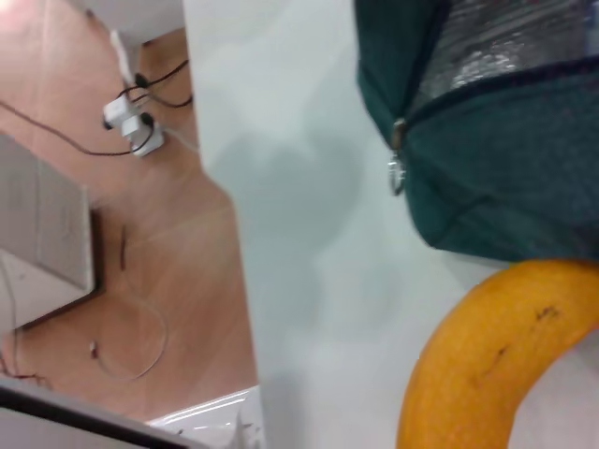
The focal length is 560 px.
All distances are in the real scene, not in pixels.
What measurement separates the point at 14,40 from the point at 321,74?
7.243 feet

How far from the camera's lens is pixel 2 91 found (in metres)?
2.122

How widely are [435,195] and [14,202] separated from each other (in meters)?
1.319

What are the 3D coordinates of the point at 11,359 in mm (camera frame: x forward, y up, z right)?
(1517, -354, -780)

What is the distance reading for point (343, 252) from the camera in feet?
1.295

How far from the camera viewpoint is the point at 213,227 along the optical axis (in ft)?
4.858

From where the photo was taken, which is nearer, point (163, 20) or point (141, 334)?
point (141, 334)

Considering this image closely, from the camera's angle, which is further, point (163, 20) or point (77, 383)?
point (163, 20)

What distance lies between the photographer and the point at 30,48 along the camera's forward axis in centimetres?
219.3

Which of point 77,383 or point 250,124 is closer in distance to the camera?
point 250,124

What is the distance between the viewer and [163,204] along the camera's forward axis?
1.582m

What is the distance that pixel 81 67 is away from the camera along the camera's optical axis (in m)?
2.017

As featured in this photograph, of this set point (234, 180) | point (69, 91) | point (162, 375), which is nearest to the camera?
point (234, 180)

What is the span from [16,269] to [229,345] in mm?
526

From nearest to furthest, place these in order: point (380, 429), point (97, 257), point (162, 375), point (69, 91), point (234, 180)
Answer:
1. point (380, 429)
2. point (234, 180)
3. point (162, 375)
4. point (97, 257)
5. point (69, 91)

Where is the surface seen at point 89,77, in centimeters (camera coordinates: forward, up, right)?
(197.8, 51.7, -74.9)

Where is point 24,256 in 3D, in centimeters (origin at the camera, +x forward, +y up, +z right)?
(133.0, -7.0, -65.3)

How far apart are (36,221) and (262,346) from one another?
1208 mm

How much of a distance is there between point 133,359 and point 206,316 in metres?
0.209

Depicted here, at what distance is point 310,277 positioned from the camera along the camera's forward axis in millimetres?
396

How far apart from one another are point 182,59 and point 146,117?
0.276 meters

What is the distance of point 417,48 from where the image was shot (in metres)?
0.224

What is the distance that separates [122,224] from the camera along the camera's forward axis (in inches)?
63.09
